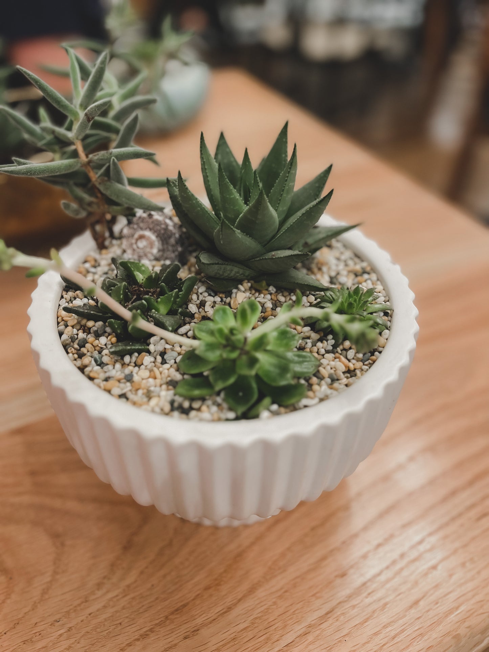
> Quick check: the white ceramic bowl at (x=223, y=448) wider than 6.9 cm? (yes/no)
Yes.
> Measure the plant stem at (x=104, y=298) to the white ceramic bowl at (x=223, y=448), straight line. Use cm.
About 7.9 cm, straight-line.
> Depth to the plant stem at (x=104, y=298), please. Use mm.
The camera is 308 mm from the plant stem at (x=104, y=298).
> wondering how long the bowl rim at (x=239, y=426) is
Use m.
Somewhere around 0.154 m.
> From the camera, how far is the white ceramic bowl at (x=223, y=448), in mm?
That's 291 mm.
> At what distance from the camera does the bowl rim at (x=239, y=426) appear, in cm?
Somewhere near 29.6 cm.
